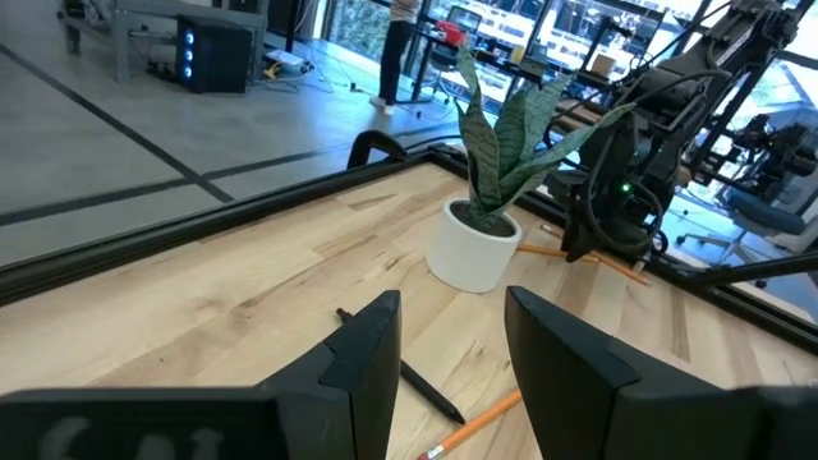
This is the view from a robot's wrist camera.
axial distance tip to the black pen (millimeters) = 180
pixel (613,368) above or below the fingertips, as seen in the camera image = below
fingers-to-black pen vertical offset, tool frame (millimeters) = down by 172
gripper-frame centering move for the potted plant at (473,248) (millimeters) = right by 54, then down by 112
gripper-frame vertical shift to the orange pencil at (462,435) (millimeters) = down by 191
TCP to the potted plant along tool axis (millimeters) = 322
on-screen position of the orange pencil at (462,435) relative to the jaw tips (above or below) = below
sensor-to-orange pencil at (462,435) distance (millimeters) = 309
